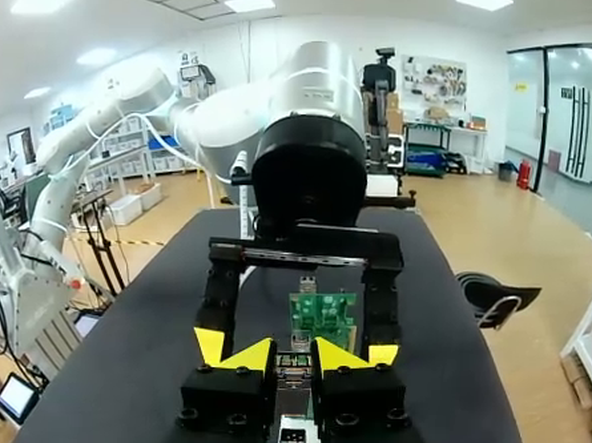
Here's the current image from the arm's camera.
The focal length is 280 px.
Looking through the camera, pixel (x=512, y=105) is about 11 feet away.
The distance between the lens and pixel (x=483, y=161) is 13 feet.
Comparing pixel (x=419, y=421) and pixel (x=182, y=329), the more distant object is pixel (x=182, y=329).
